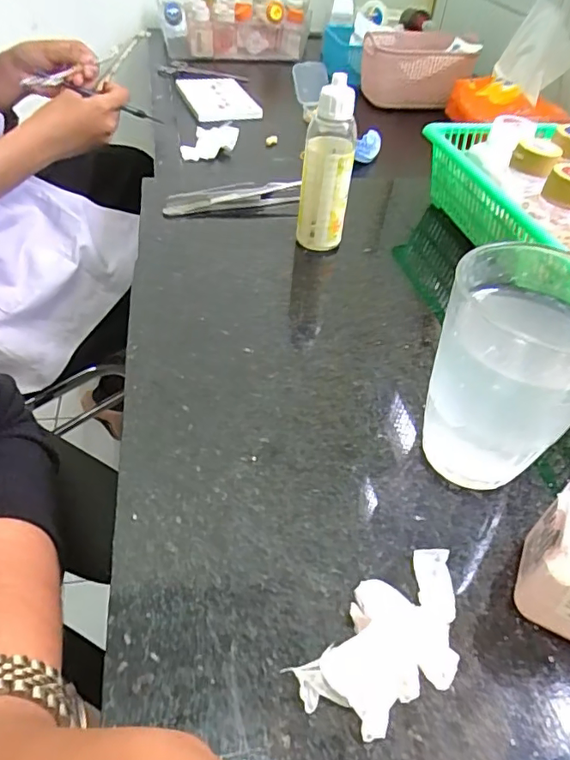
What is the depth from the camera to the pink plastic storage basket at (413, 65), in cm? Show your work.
Opposite edges: (361, 68), (474, 68)
Real size across the view ≈ 17.4 cm
Size in the image = 474 − 361 = 113 px
Focal length ≈ 530 px
Depth = focal length × real size / size in the image = 530 × 17.4 / 113 = 81.6 cm
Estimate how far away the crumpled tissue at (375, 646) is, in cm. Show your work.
Opposite edges: (304, 711), (454, 595)
Real size across the view ≈ 6.7 cm
Size in the image = √((454 − 304)² + (711 − 595)²) = 190 px
Depth = focal length × real size / size in the image = 530 × 6.7 / 190 = 18.7 cm
